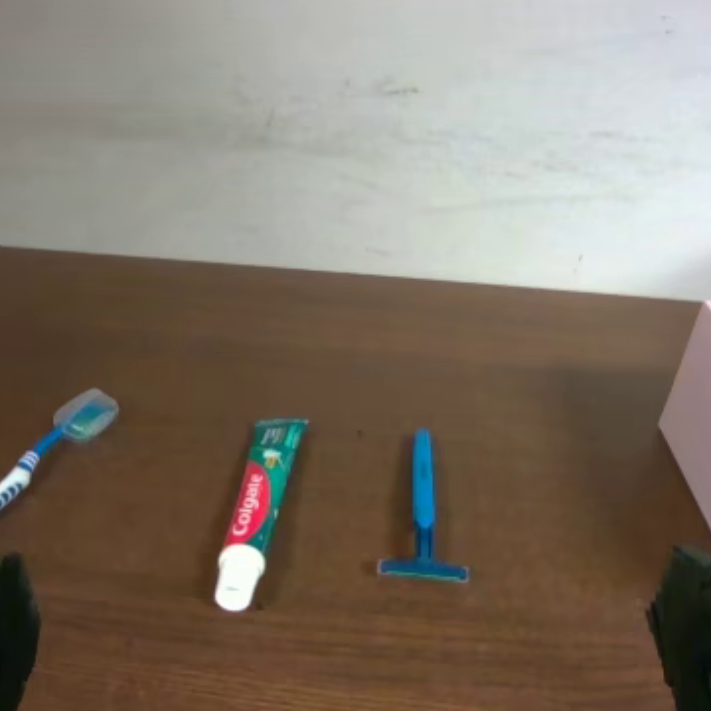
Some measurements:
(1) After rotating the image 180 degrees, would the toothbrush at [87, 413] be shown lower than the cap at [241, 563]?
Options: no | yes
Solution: yes
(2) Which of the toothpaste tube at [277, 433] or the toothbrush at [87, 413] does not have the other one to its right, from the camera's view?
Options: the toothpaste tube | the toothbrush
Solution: the toothpaste tube
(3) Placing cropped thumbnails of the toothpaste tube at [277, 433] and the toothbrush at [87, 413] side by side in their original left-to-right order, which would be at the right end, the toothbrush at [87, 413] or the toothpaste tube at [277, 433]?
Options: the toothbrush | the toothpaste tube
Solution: the toothpaste tube
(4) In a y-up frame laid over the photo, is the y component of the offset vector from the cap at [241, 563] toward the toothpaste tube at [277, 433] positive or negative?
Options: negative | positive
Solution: positive
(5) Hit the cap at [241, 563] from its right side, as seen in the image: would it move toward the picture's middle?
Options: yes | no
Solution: no
